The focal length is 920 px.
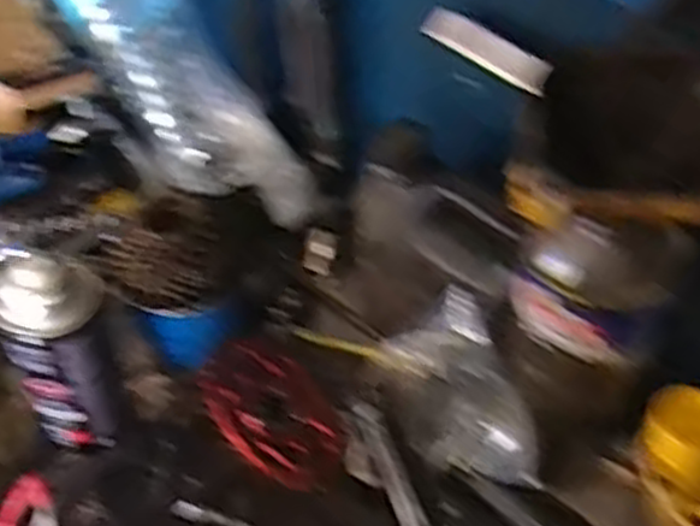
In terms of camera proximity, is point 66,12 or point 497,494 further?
point 66,12

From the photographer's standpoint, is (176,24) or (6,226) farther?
(176,24)

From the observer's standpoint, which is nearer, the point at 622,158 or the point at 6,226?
the point at 622,158

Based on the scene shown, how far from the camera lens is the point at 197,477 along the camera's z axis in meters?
0.582

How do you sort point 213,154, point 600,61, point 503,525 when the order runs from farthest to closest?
point 213,154, point 503,525, point 600,61

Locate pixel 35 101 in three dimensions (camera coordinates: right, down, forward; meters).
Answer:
(-0.250, -0.129, 0.716)

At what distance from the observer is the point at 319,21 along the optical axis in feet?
2.080

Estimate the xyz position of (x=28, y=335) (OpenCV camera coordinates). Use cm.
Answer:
(-19.4, 4.3, 53.9)

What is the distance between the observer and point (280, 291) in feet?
2.430

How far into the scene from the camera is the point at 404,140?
0.578 m

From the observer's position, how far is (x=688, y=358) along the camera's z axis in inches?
21.17

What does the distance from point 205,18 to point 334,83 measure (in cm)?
16.9

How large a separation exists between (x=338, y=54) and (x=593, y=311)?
27.2 cm

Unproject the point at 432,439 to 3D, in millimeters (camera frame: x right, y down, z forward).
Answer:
(54, 117, 620)

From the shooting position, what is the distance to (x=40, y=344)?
1.793ft

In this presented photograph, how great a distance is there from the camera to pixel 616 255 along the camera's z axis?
0.458m

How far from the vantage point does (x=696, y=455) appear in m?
0.547

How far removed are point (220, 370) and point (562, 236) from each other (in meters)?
0.262

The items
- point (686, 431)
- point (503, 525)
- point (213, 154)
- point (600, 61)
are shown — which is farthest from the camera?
point (213, 154)

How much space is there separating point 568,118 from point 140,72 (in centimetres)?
38.3

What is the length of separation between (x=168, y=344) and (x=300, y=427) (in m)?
0.115

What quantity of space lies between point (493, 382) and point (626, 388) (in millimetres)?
77

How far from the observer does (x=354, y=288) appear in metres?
0.749
